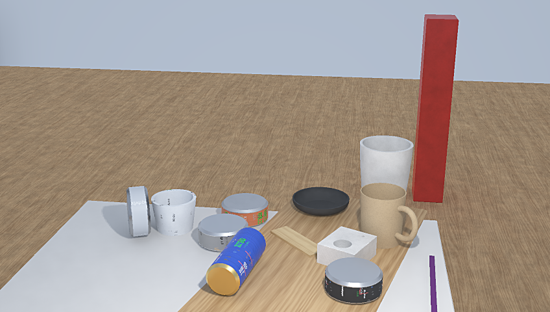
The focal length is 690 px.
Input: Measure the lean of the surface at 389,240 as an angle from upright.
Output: Approx. 3°
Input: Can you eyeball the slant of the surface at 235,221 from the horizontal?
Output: Approx. 0°
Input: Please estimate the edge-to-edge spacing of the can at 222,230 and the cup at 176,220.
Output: Approx. 2.7 cm
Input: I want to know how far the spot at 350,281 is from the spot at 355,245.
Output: Approx. 11.5 cm
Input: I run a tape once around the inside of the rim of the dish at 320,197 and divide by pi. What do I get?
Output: Approx. 10.2 cm
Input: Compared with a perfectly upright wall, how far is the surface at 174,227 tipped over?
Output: Approx. 8°
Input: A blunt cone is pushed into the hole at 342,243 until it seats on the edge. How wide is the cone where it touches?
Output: Approx. 3.0 cm
